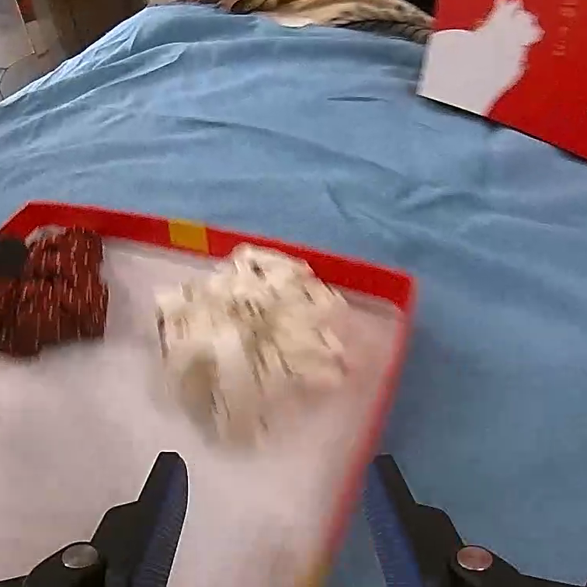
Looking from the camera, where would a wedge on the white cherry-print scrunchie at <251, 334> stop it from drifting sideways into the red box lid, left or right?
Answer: Right
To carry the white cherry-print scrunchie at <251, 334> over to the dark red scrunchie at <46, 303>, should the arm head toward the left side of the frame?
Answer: Yes
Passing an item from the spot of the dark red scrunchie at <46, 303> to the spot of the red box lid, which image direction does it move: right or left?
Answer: Right
